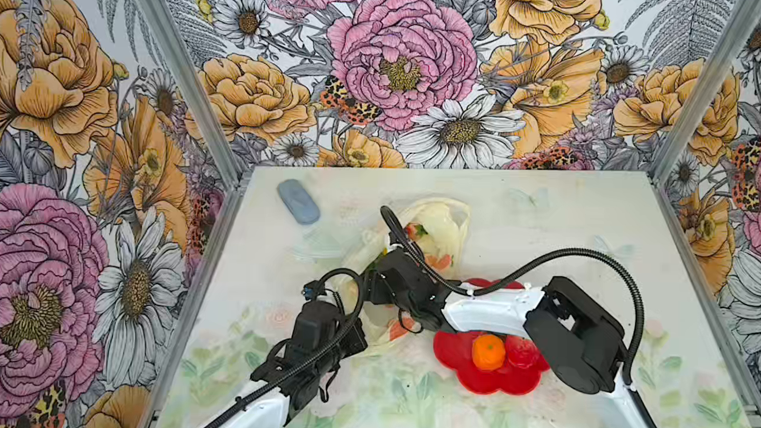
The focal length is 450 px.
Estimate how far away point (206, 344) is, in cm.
92.5
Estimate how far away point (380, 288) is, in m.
0.867
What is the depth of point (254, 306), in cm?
97.5
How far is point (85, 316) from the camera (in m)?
0.741
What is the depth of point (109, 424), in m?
0.792
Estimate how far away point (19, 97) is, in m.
0.617
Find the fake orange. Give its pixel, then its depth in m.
(489, 352), 0.866 m
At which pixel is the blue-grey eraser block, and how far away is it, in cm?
(292, 193), 115.6 cm
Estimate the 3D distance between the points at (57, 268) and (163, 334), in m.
0.324
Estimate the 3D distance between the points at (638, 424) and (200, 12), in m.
1.086
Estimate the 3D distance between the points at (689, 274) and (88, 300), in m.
1.214
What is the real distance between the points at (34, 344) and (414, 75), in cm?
84.3
